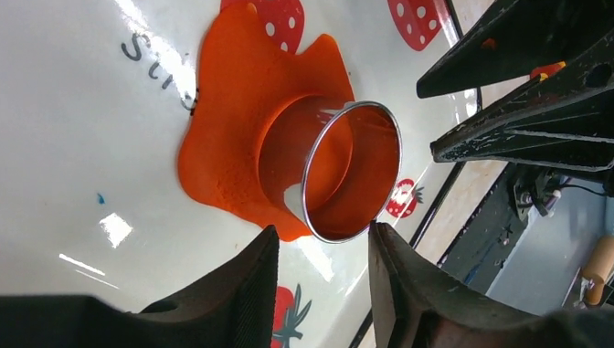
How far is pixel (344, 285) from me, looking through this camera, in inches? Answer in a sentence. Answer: The camera sees pixel (344, 285) at a depth of 10.7 in.
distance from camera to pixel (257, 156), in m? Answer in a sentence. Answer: Seen from the camera, pixel (257, 156) lies at a depth of 0.198 m.
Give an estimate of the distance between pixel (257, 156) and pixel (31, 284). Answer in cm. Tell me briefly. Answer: Straight-line distance, pixel (257, 156) to pixel (31, 284): 10.4 cm.
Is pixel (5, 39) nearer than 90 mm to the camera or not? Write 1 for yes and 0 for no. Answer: 0
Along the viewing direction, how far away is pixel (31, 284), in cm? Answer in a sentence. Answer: The camera sees pixel (31, 284) at a depth of 14.8 cm.
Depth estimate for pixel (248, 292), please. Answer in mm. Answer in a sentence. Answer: The distance from the camera to pixel (248, 292) is 86 mm.
